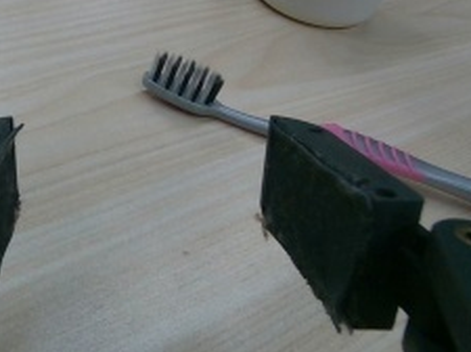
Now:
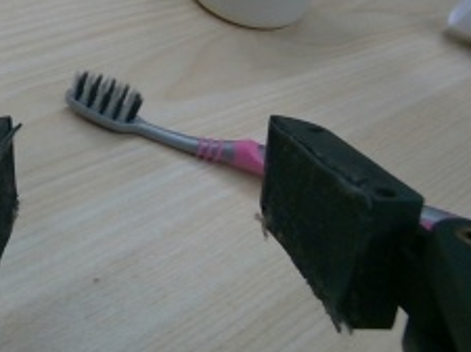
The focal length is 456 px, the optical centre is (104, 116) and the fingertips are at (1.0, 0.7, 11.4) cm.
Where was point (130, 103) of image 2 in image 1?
[210, 86]
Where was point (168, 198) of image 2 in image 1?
[252, 179]
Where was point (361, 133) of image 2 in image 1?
[444, 128]
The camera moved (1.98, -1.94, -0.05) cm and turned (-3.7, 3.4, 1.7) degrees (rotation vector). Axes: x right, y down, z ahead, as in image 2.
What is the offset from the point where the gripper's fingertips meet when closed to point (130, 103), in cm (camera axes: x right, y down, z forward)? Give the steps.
Match in image 1: (210, 86)
Lens distortion: small
Without the rotation = (210, 86) rotated by (3.7, -3.4, -1.7) degrees = (181, 54)
Disparity in x = 181 - 130 = 51 px
Pixels from centre = 181 - 104 = 77 px
Depth = (focal length * move right - pixels from centre * move ahead) / disparity = (456 * 1.98 - 77 * (-0.05)) / 51 = (902.88 - (-3.85)) / 51 = 906.73 / 51 = 17.8 cm
Right of the camera = (x - centre x) * depth / focal length = (130 - 104) * 17.8 / 456 = 1.0 cm
Down from the camera = (y - centre y) * depth / focal length = (103 - 116) * 17.8 / 456 = -0.5 cm
From the fingertips = (right, down, depth) - fingertips = (1.0, -0.5, 17.8) - (1.0, 0.7, 11.4) = (0.0, -1.2, 6.4) cm
Between the fingers? no
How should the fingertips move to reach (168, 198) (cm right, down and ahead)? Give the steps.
Match in image 1: (252, 179)
Lens distortion: small
Without the rotation = (252, 179) rotated by (3.7, -3.4, -1.7) degrees = (223, 144)
Disparity in x = 223 - 168 = 55 px
Pixels from centre = 223 - 104 = 119 px
Depth = (focal length * move right - pixels from centre * move ahead) / disparity = (456 * 1.98 - 119 * (-0.05)) / 55 = (902.88 - (-5.95)) / 55 = 908.83 / 55 = 16.5 cm
Right of the camera = (x - centre x) * depth / focal length = (168 - 104) * 16.5 / 456 = 2.3 cm
Down from the camera = (y - centre y) * depth / focal length = (198 - 116) * 16.5 / 456 = 3.0 cm
From the fingertips = (right, down, depth) - fingertips = (2.3, 3.0, 16.5) - (1.0, 0.7, 11.4) = (1.3, 2.3, 5.1) cm
Between the fingers? no
